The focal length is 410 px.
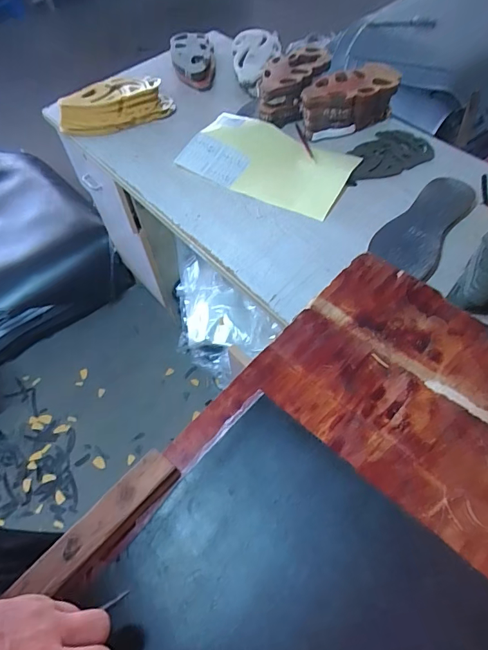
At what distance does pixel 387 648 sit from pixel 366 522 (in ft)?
0.304

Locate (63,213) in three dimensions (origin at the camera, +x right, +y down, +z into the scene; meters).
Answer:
(-0.686, -0.422, 1.561)

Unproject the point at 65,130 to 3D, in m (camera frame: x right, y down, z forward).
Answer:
(-0.433, -0.471, 0.996)

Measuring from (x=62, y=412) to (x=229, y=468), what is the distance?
3.962ft

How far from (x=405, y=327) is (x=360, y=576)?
0.269m

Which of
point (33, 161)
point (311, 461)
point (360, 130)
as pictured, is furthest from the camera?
point (33, 161)

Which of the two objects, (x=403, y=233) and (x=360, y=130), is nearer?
(x=403, y=233)

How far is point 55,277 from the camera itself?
150.7 centimetres

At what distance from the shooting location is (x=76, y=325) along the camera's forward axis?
1.592 m

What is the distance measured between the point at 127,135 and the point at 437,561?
3.351ft

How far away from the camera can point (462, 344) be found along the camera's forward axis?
1.546 feet

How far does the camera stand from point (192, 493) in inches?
16.08

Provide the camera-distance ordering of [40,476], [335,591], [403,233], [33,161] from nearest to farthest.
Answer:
1. [335,591]
2. [403,233]
3. [40,476]
4. [33,161]

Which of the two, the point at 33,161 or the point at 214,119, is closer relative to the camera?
the point at 214,119

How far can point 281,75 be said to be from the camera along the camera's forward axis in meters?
0.918

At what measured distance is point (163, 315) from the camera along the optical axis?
5.469 feet

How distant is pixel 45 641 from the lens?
0.259 metres

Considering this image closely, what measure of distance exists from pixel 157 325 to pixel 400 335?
126.1 cm

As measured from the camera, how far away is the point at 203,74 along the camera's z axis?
104.2cm

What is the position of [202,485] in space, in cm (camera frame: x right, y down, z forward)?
(-4.2, 16.1, 41.3)

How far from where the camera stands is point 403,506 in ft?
1.262

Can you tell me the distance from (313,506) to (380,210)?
1.860 feet

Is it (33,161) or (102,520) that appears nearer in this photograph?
(102,520)
